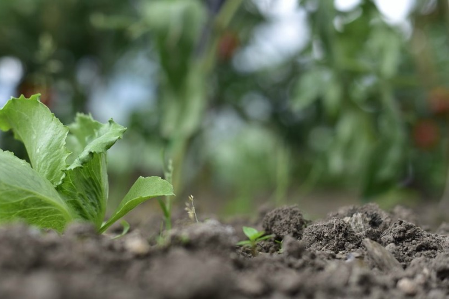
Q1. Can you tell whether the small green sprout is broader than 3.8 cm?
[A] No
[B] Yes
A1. A

